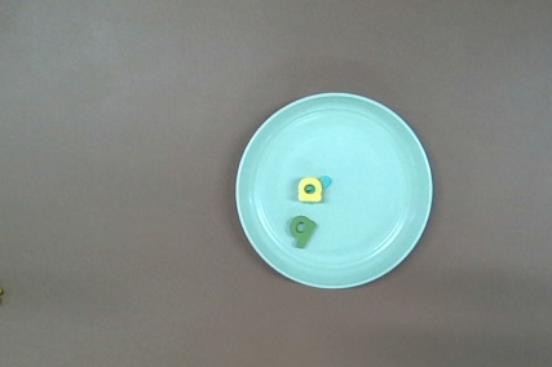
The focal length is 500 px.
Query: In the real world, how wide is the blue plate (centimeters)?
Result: 19.9 centimetres
